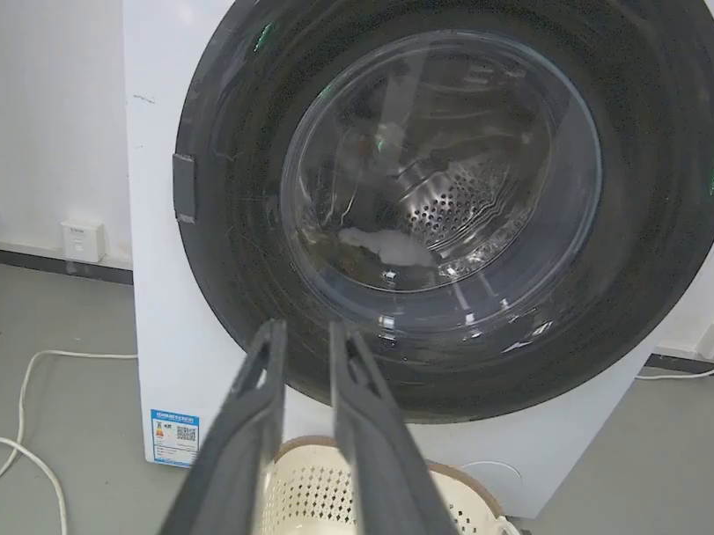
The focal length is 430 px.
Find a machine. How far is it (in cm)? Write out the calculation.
Pixel: (451, 174)
Edges: (133, 258), (706, 258)
Apparent span = 706 - 133 = 573 px
Actual span ~ 56.3 cm
Depth = focal length * actual span / apparent span = 430 * 56.3 / 573 = 42.2 cm
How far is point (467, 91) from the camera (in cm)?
38.9
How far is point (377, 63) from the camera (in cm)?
37.3
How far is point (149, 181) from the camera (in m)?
0.433
